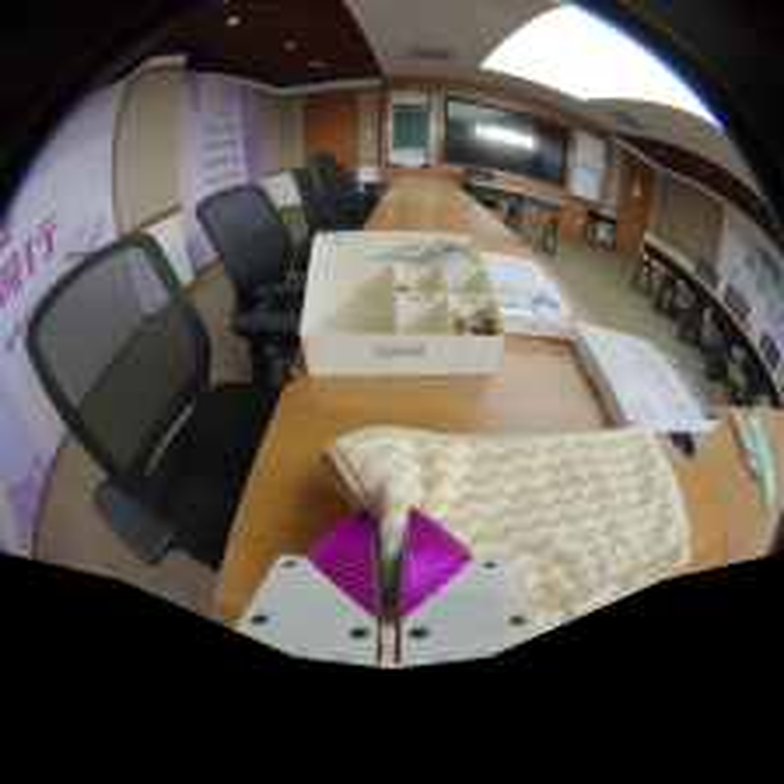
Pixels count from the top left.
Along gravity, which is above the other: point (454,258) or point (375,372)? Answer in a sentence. It's point (454,258).
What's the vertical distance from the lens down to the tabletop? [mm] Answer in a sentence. It's 222 mm up.
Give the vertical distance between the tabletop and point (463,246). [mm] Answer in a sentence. Its height is 108 mm.
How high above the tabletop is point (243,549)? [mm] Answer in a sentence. It's 0 mm up.
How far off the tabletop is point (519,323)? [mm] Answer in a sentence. Its height is 21 mm.
